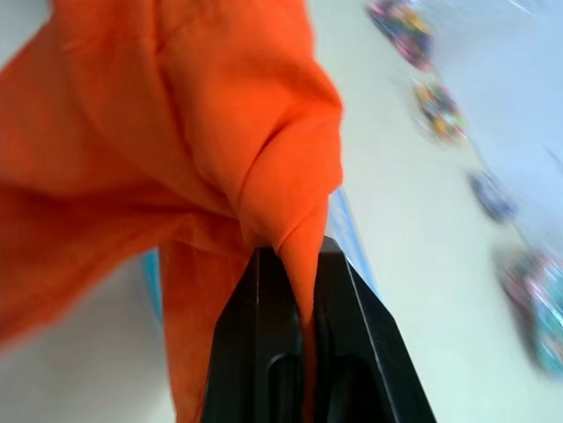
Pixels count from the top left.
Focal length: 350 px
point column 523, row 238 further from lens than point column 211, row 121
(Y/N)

Y.

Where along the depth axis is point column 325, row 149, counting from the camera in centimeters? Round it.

8 cm.

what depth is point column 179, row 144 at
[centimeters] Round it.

8 cm.

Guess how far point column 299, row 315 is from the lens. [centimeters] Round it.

6 cm.

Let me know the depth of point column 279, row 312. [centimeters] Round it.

6 cm.

